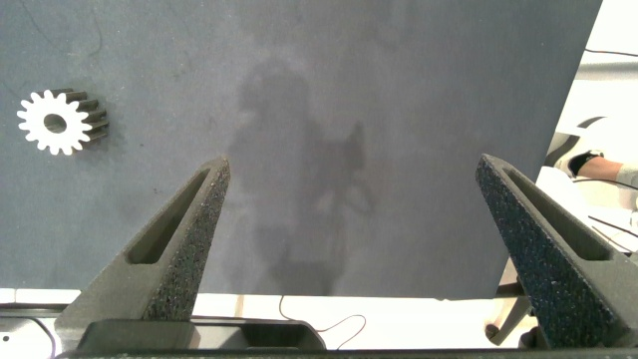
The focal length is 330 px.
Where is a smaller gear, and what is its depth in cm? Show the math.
Location: (65, 121)
Edges: (60, 90), (65, 153)
Size in pixels = sqrt((65 - 60)^2 + (153 - 90)^2) = 63 px
Actual size ≈ 5.0 cm
Distance = focal length * actual size / size in pixels = 330 * 5.0 / 63 = 26.2 cm
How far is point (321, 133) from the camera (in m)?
0.316
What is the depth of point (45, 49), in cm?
26.1
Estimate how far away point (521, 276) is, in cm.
9.6
